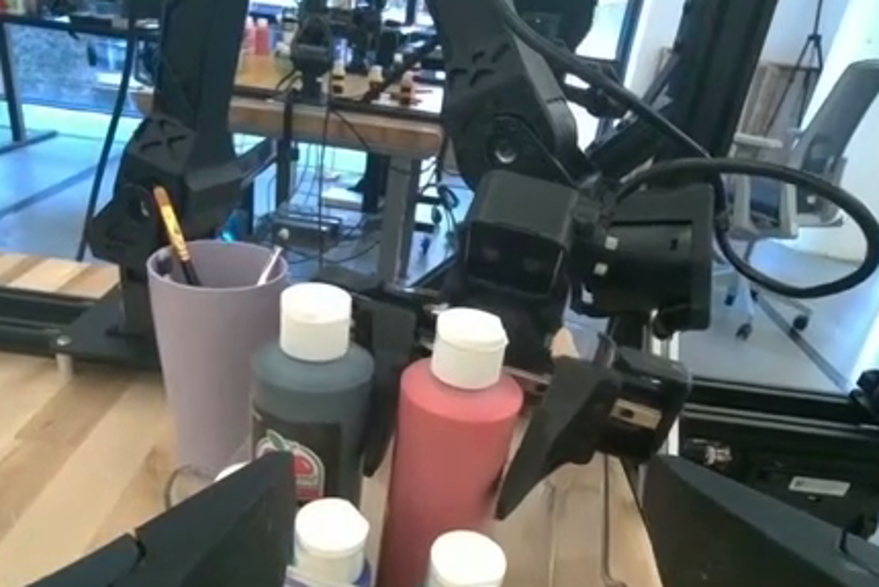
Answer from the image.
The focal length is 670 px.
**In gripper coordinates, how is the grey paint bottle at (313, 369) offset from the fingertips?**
Left: 0.048m, down: 0.033m, forward: 0.140m

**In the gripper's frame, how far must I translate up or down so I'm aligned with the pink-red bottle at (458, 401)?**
Down: 0.037m

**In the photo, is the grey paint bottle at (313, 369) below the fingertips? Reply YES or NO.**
NO

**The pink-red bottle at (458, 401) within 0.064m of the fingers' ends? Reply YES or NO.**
NO

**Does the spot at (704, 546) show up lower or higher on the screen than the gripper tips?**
Lower

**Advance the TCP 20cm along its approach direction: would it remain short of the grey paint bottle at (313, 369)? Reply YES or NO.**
NO

